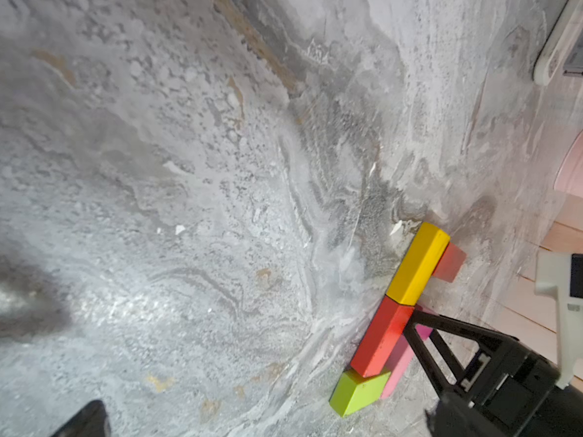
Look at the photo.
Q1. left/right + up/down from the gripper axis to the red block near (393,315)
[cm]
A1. To line the gripper up with the red block near (393,315) in its own frame, it should move 9 centimeters to the right and 8 centimeters down.

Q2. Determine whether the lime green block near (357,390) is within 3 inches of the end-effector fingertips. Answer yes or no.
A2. No.

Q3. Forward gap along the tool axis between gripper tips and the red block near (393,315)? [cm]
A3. 13 centimeters more.

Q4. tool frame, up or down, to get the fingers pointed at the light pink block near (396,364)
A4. It's down in the gripper's frame.

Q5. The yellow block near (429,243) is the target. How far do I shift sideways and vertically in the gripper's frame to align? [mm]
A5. Shift 114 millimeters to the right and 33 millimeters down.

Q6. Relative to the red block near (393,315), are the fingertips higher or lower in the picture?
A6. The fingertips are lower in the picture.

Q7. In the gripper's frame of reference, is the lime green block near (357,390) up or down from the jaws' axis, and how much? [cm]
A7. Shift 14 centimeters down.

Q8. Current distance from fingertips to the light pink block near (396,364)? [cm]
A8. Close to 24 centimeters.

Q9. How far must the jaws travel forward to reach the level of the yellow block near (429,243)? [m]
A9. About 0.14 meters, forward only.

